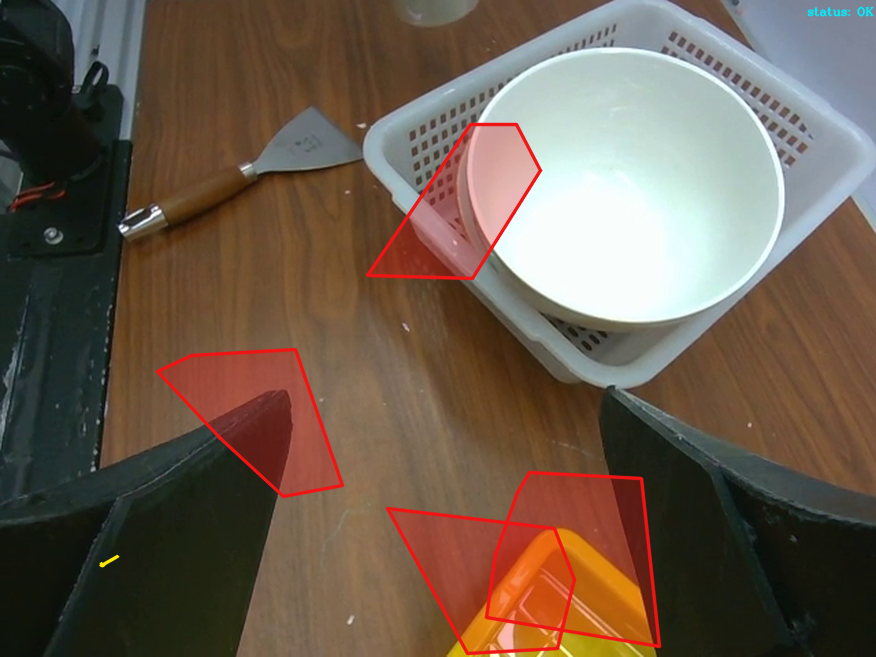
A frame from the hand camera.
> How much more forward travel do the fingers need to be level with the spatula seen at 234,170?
13.2 inches
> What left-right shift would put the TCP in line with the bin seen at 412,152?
1.1 inches left
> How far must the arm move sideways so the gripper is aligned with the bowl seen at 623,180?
4.8 inches right
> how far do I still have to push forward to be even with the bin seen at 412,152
11.7 inches
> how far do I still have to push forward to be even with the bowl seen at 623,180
9.5 inches
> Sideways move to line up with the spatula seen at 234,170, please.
7.5 inches left
